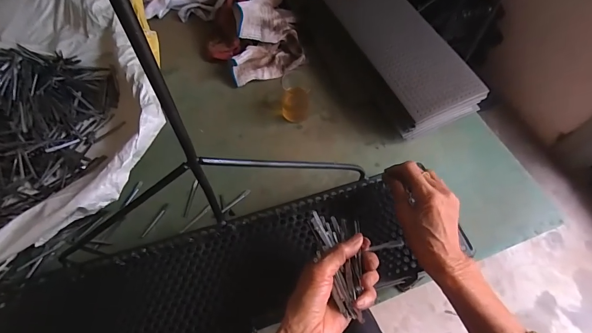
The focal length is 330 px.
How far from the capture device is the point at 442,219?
37.0cm

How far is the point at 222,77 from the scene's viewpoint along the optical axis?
2.239 feet

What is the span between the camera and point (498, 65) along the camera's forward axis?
4.696 feet

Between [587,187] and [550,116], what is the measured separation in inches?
11.30

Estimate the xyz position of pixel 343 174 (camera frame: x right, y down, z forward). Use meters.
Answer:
(0.080, 0.014, 0.567)

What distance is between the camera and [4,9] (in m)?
0.710

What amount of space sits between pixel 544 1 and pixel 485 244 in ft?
3.964

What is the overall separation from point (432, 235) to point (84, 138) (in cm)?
60.5

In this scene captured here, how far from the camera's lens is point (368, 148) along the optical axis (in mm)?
601

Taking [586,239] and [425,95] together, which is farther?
[586,239]

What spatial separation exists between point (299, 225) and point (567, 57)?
131.6 centimetres

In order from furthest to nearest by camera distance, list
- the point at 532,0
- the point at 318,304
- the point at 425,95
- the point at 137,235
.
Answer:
the point at 532,0 > the point at 425,95 > the point at 137,235 > the point at 318,304

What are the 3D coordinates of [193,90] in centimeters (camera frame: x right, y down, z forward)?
(-20.7, -15.3, 65.0)

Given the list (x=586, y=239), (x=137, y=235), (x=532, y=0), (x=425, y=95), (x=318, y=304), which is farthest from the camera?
(x=532, y=0)

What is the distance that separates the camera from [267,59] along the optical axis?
0.688 meters

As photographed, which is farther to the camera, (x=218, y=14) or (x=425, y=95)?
(x=218, y=14)

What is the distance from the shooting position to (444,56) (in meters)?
0.602

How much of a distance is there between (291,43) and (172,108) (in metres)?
0.500

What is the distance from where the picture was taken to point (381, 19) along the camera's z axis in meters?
0.617

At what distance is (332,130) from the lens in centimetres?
61.8

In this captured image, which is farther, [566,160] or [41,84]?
[566,160]

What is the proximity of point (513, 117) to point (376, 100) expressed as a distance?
1.141 metres

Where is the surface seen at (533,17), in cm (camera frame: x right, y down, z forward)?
(89.9, -56.7, 129.8)
